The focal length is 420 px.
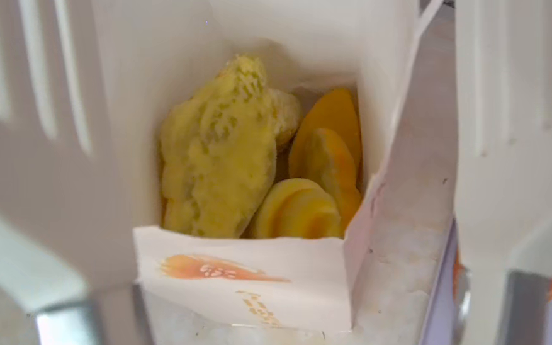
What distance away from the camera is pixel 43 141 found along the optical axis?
5.9 centimetres

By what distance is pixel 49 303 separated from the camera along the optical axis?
0.183 ft

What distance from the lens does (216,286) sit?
20.1 cm

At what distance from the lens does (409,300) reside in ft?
1.154

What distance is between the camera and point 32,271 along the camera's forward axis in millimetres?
55

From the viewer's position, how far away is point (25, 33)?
0.059 m

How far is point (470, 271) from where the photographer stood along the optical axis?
0.066 meters

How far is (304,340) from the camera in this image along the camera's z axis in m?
0.359

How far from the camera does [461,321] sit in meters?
0.065
